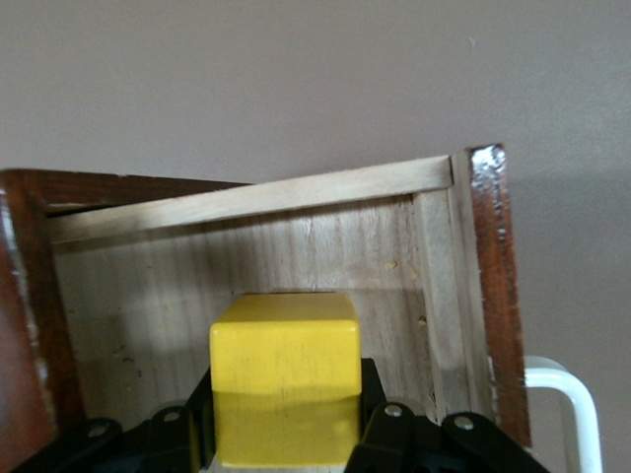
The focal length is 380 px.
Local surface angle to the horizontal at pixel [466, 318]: 75°
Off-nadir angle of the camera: 14°
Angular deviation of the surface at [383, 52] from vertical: 90°
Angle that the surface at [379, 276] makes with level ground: 3°
